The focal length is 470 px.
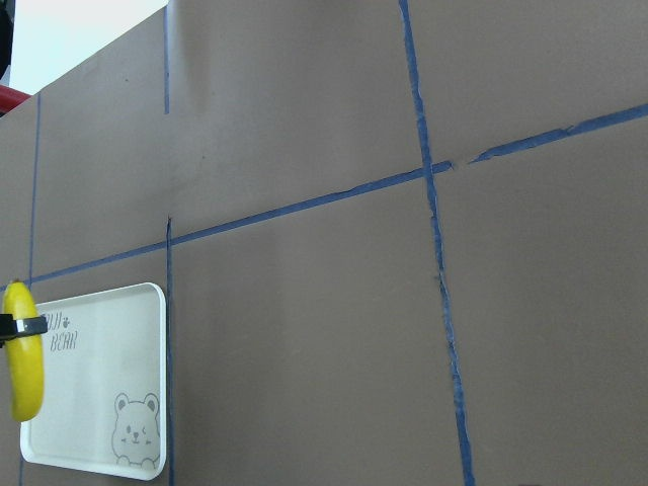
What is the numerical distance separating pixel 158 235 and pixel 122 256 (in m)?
0.091

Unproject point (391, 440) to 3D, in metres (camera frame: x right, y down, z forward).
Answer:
(0.065, 0.196, 0.461)

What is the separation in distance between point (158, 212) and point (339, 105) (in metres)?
0.333

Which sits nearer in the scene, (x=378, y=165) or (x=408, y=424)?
(x=408, y=424)

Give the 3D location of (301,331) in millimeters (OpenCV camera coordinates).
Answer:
(-28, 103, 537)

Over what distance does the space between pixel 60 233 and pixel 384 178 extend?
25.69 inches

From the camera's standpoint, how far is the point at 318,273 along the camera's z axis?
534mm

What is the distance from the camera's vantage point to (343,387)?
1.632ft

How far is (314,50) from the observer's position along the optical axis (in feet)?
1.908

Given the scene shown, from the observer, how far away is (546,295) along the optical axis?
0.403 meters

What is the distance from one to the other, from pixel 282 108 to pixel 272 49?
3.57 inches

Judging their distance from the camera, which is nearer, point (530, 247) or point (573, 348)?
point (573, 348)

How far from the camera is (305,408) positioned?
520mm

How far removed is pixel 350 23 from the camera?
55.6 cm

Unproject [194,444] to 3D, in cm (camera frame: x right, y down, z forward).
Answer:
(-16.8, 26.3, 60.3)

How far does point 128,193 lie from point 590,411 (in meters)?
0.688

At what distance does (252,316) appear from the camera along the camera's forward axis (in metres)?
0.579

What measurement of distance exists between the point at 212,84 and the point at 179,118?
0.252ft

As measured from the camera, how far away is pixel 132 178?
0.755 m

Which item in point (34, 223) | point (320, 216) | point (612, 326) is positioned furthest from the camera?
point (34, 223)

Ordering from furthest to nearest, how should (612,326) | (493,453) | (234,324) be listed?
(234,324) > (493,453) > (612,326)

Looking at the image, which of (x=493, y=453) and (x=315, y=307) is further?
(x=315, y=307)

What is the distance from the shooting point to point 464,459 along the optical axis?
42.1 cm
